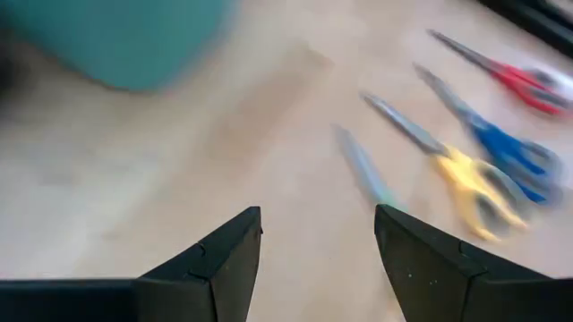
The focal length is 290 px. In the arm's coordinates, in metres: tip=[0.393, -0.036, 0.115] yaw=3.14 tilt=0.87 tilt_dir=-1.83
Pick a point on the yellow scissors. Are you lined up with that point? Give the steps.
Yellow scissors: pixel (488, 196)
Spot straight below the gripper: (258, 263)
Offset right in the image ~ 0.221 m
Offset up in the image ~ 0.068 m
Image right, in the arm's axes = (cos(yaw), sin(yaw)) = (cos(3.14), sin(3.14)) = (-1.000, 0.002)
Image up, in the arm's axes = (-sin(yaw), cos(yaw)) = (-0.002, -1.000)
Move = offset right * image right + offset up * image up = 0.221 * (-1.000, 0.002) + 0.068 * (-0.002, -1.000) = (-0.221, -0.068) m
New position = tip + move = (0.393, -0.036) + (-0.221, -0.068) = (0.172, -0.104) m
Distance to move = sqrt((-0.221)**2 + (-0.068)**2) = 0.231 m
Lined up (within 0.02 m)? 0.231 >= 0.02, so no
